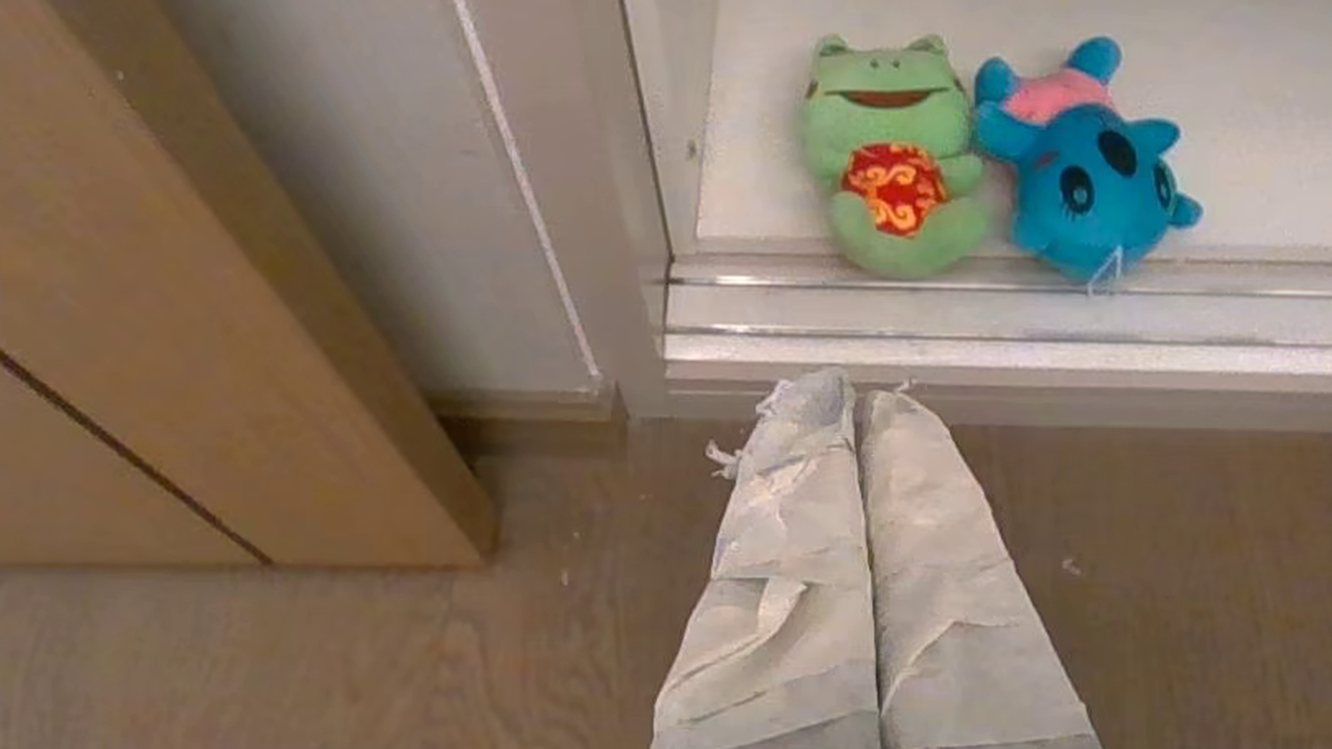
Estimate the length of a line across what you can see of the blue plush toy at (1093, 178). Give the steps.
Physical size ≈ 14.4 cm
Opposite edges: (1054, 73), (1127, 266)
Apparent size = √((1127 − 1054)² + (266 − 73)²) = 206 px
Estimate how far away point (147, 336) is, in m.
0.46
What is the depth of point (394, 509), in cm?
62.7
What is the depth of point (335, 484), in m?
0.59
